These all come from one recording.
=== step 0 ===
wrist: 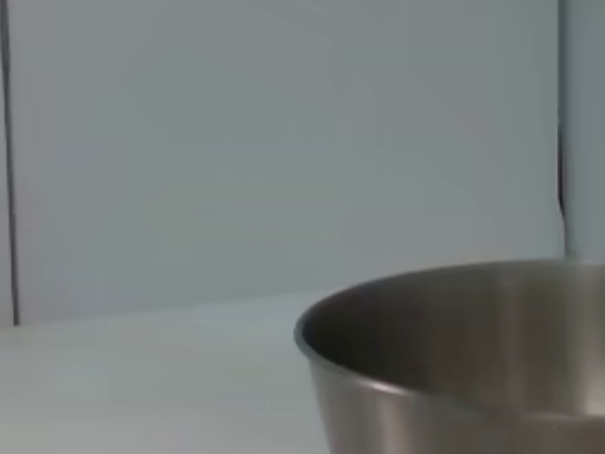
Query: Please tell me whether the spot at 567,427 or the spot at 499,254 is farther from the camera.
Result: The spot at 499,254
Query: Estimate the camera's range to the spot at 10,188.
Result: About 86.9 cm
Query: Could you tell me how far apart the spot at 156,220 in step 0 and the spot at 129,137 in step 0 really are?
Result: About 5.9 cm
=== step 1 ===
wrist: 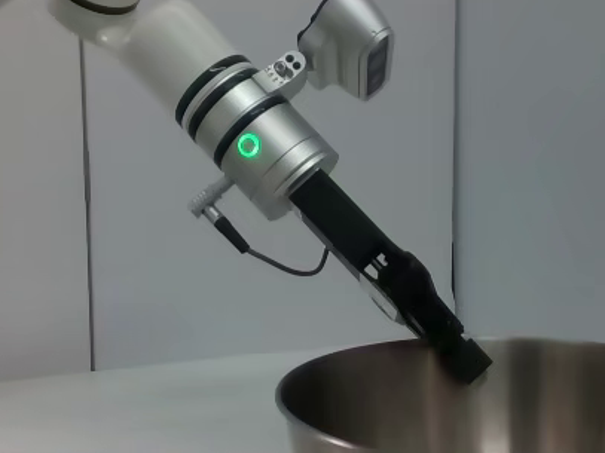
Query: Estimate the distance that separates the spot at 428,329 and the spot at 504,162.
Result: About 45.6 cm
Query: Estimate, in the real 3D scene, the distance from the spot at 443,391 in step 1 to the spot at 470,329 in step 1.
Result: About 48.8 cm
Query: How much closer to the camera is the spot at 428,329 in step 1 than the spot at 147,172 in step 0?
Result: 38.3 cm
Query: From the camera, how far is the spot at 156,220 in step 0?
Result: About 90.5 cm
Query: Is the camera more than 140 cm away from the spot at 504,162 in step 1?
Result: No
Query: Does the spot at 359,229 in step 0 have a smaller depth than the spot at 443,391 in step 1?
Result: No
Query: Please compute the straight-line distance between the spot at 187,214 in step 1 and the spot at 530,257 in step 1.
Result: About 34.6 cm
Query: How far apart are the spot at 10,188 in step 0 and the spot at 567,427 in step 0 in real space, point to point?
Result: About 56.2 cm
